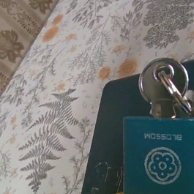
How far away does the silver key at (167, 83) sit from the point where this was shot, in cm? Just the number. 8.9
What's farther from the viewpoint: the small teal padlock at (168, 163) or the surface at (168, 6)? surface at (168, 6)
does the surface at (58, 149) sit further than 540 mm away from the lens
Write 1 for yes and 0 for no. 0
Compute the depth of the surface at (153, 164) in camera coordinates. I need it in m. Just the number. 0.078
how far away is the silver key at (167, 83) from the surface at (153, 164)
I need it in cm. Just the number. 2.6
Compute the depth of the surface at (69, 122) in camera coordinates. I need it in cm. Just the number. 40.3
